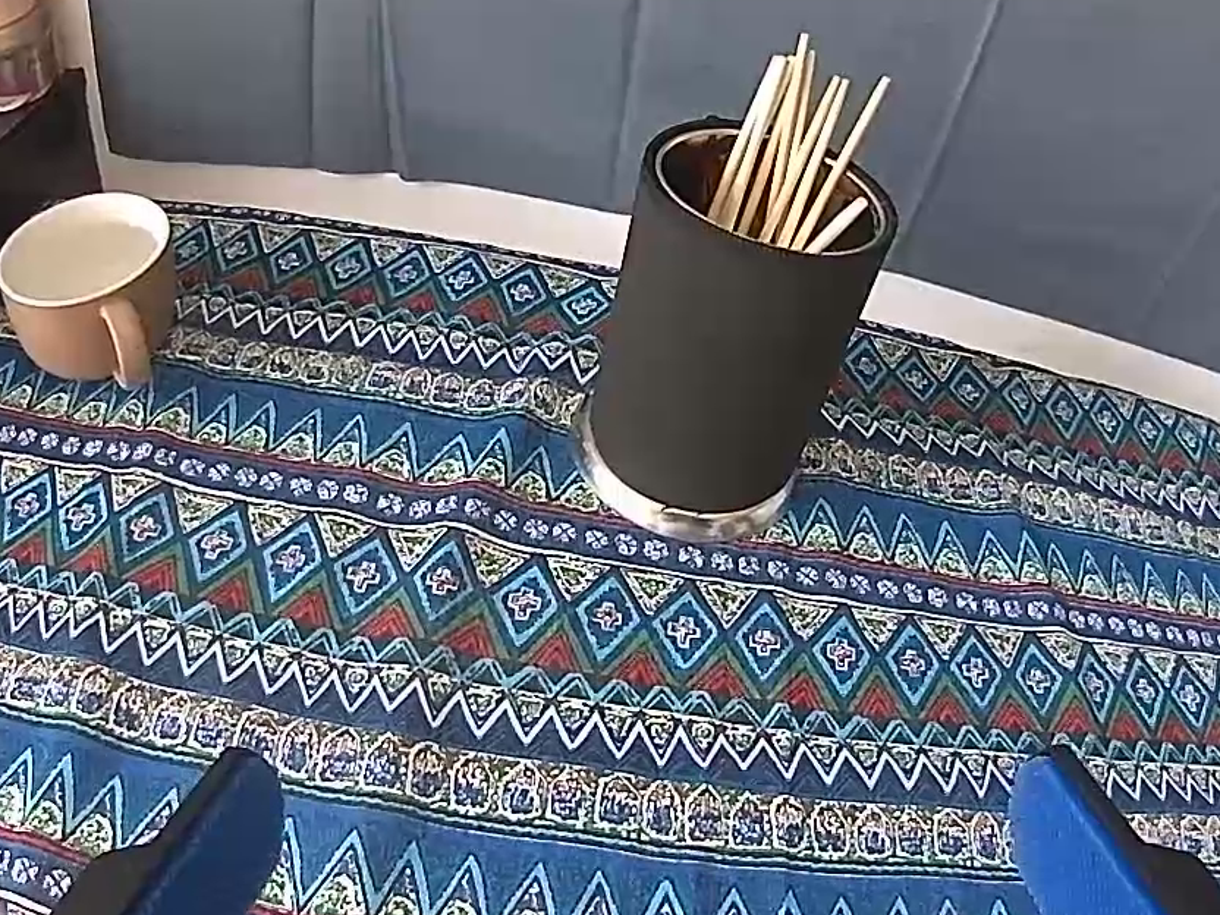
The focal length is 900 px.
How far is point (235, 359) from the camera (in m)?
0.454
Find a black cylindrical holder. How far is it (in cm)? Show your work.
Location: (722, 337)
Endpoints: (616, 297), (834, 378)
Span in pixels = √((834 − 616)² + (378 − 297)²) = 233 px
Real span ≈ 10.0 cm
Depth = focal length × real span / span in pixels = 900 × 10.0 / 233 = 38.6 cm
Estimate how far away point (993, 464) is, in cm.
51.0
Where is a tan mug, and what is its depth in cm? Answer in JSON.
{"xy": [87, 272], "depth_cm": 42.4}
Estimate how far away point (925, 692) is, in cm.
40.3
